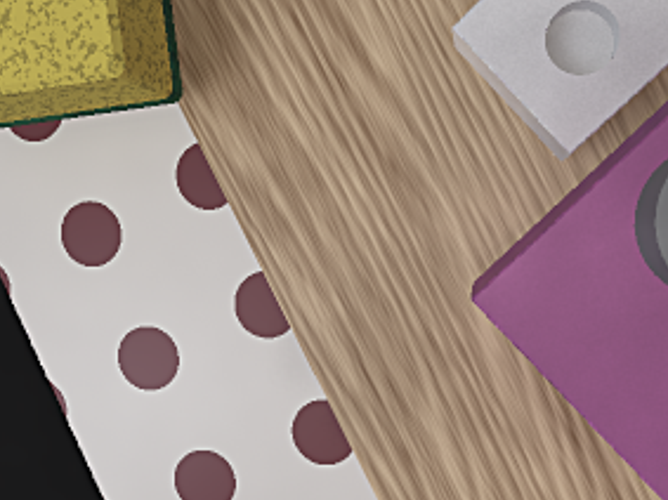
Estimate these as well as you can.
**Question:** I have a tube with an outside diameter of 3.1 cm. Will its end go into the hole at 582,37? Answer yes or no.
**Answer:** no

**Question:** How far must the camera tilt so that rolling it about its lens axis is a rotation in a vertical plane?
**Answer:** ~76 deg

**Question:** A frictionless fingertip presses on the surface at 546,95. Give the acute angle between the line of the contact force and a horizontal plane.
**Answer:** ~90 deg

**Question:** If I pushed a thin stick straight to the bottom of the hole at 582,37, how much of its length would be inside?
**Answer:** ~0.8 cm

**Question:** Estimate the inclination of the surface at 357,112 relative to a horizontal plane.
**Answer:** ~0 deg

